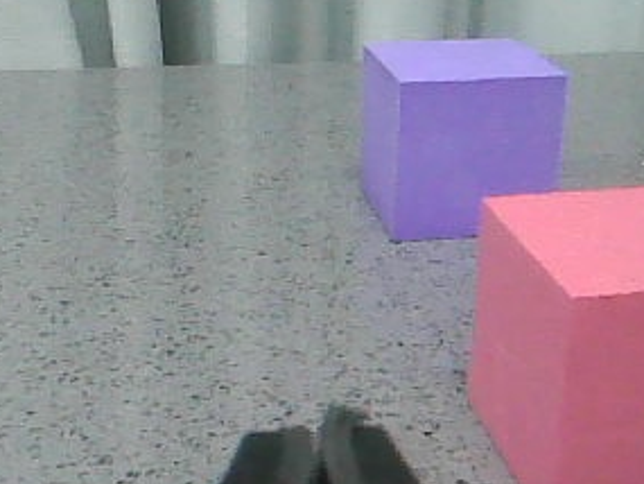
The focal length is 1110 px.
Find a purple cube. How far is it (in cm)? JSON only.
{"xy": [462, 114], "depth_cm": 38.7}
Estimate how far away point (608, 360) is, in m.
0.23
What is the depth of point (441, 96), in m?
0.38
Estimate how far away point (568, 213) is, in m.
0.27
